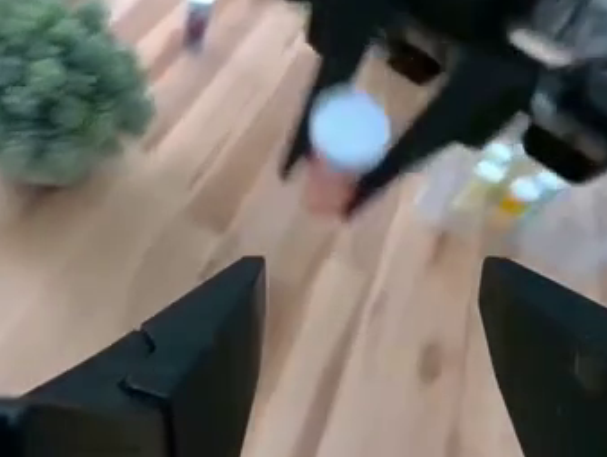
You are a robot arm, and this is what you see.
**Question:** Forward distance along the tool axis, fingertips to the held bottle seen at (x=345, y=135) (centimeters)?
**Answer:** 8.8 cm.

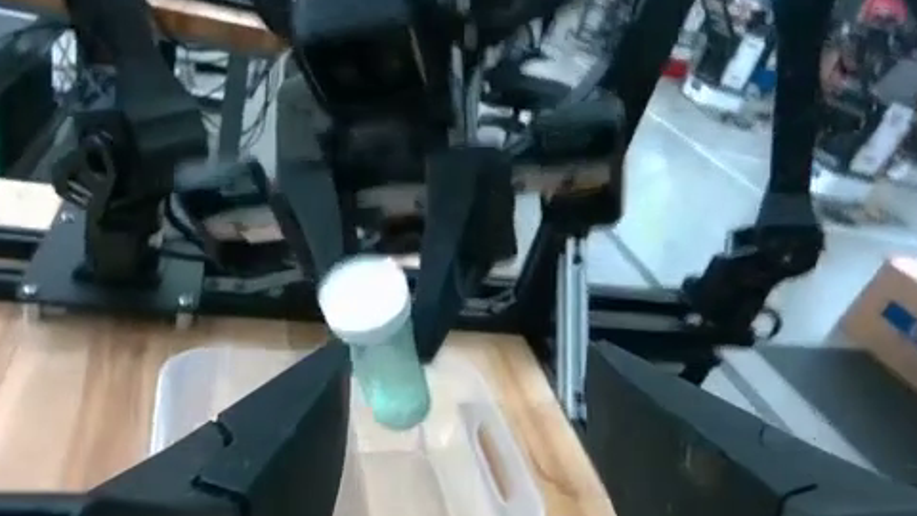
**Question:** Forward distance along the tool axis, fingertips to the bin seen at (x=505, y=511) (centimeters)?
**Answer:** 19.0 cm.

